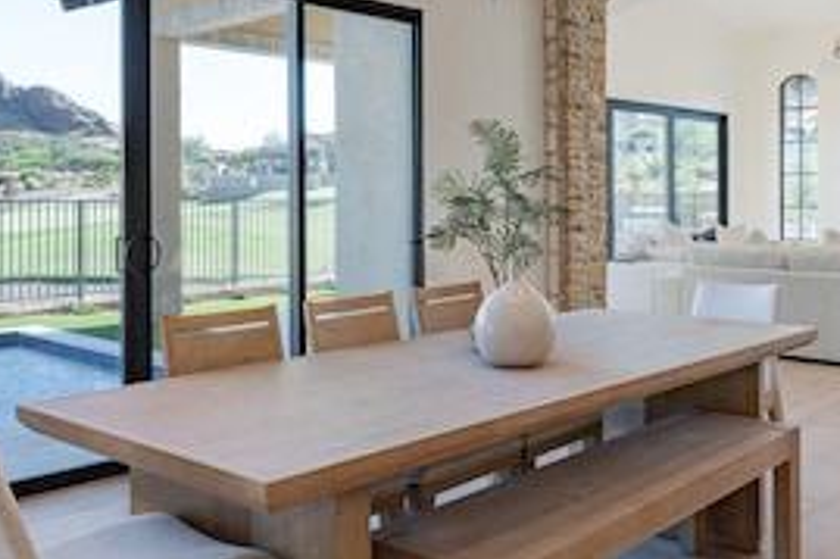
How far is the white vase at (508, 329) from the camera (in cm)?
273.8
